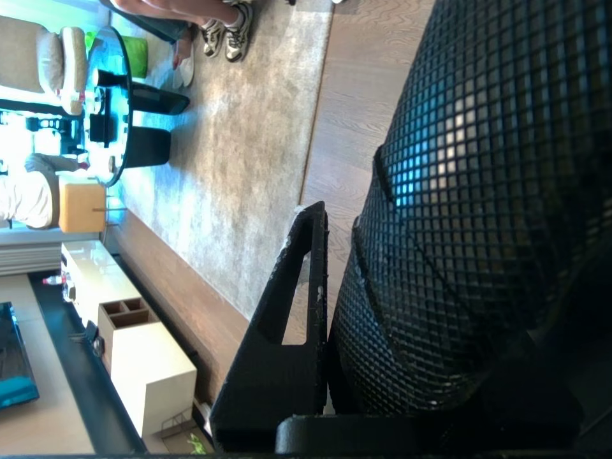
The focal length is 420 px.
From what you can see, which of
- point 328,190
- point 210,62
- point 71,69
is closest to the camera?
point 328,190

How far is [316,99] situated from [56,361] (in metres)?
2.695

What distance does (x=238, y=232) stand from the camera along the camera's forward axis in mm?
2304

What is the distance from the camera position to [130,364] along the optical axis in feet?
8.348

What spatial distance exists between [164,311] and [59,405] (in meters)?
0.864

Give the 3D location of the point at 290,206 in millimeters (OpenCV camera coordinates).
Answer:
(-68, -108, 1893)

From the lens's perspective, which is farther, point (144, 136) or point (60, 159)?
point (60, 159)

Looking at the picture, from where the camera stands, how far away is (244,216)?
2250mm

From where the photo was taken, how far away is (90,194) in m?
3.584

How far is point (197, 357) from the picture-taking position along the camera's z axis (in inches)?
109.57

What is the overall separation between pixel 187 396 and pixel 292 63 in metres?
2.015

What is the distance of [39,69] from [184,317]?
249.0 cm

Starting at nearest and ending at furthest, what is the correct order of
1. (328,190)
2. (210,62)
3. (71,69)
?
1. (328,190)
2. (210,62)
3. (71,69)

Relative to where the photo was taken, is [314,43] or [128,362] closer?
[314,43]

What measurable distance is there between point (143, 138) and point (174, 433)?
190.0cm

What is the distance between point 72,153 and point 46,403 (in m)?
2.340

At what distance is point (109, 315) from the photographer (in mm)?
2926

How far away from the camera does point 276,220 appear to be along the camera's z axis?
2030mm

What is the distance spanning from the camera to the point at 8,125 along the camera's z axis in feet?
12.819

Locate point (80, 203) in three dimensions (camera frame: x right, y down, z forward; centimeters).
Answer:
(-188.0, -21.7, 353.9)

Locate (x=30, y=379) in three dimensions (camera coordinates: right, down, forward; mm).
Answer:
(-1803, 986, 2770)

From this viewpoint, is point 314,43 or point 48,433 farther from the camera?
point 48,433

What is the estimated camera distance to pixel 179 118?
2786 mm
